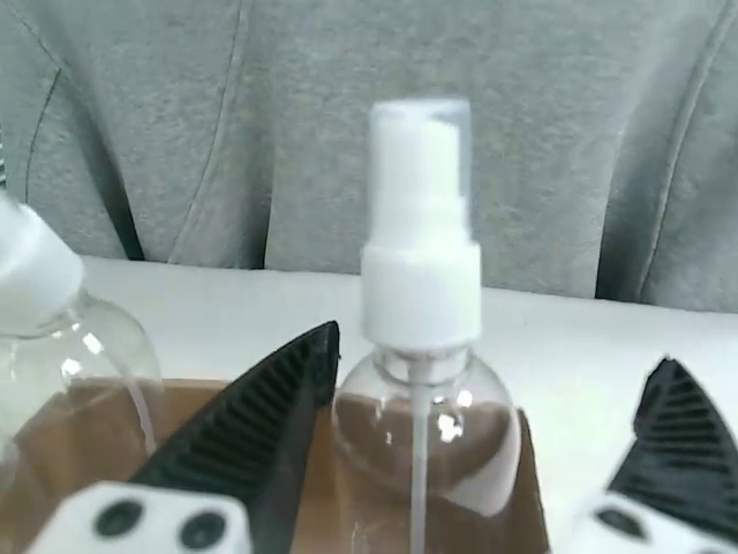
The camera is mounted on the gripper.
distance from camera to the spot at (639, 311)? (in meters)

It's about 0.329 m away.

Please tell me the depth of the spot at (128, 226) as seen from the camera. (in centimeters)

The depth is 39.7 cm.

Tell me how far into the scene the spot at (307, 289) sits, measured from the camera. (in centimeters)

I'd say 35.9 cm.

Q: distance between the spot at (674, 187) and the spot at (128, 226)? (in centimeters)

Somewhere around 37.3 cm.

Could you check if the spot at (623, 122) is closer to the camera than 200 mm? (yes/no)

No

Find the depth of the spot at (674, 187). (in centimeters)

Close to 29.8 cm.

